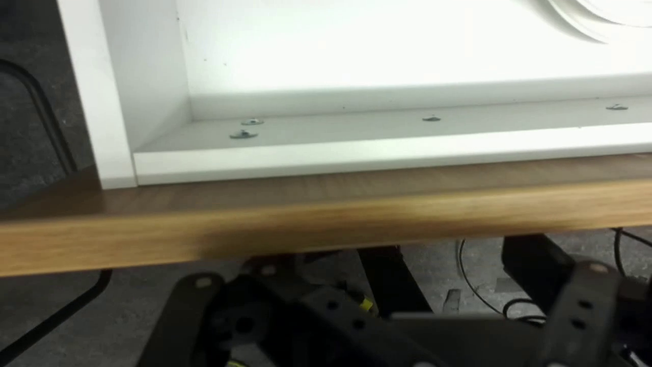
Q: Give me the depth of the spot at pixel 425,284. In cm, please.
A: 114.0 centimetres.
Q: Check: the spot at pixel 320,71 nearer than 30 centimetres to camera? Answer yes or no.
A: Yes.
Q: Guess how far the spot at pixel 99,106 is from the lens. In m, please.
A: 0.128 metres.
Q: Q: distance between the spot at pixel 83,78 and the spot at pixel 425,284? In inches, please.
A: 44.7 inches.
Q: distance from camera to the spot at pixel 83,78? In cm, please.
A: 12.4 centimetres.
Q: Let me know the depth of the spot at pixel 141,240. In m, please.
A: 0.119 metres.
